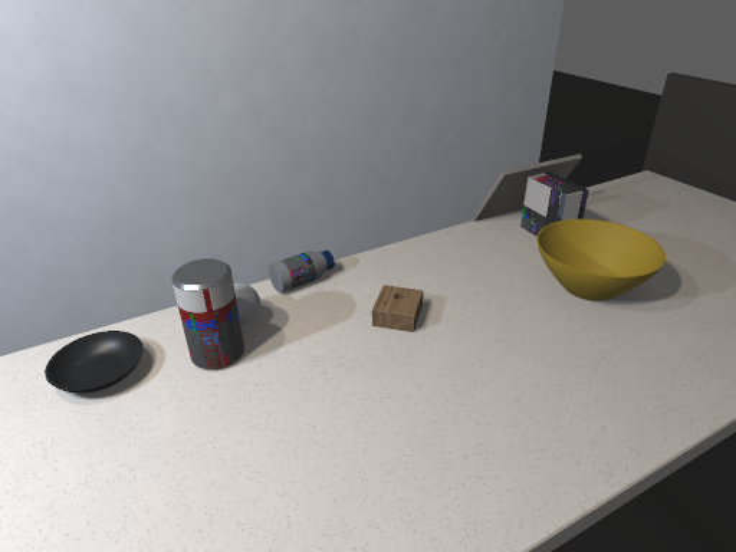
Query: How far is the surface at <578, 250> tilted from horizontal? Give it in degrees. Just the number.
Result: 52
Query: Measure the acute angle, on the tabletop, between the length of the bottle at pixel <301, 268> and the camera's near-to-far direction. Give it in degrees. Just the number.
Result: 55
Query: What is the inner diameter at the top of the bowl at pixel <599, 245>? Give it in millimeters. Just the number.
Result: 165
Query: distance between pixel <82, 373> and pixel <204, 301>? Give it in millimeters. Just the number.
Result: 190
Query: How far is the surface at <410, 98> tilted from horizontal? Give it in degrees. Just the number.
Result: 90
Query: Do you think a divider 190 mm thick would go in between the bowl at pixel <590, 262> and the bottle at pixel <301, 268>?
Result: yep
